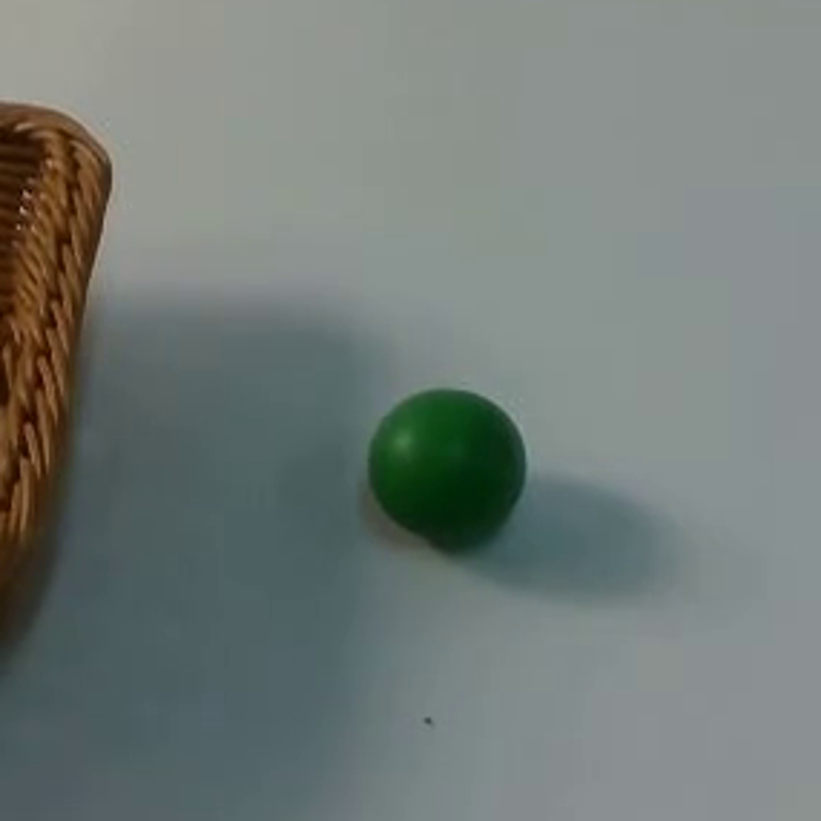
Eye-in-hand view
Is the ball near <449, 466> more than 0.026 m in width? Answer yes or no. yes
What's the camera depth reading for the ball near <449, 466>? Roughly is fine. roughly 0.48 m
